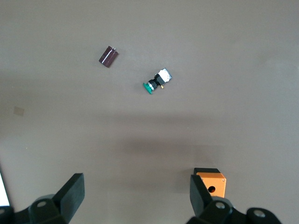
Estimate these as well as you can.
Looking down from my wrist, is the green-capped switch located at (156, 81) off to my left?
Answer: no
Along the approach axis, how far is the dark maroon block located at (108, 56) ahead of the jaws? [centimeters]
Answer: 35.2 centimeters
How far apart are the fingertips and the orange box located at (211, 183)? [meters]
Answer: 0.416 meters
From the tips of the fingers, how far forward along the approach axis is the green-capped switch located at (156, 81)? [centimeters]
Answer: 35.2 centimeters
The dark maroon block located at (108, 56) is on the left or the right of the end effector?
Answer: left
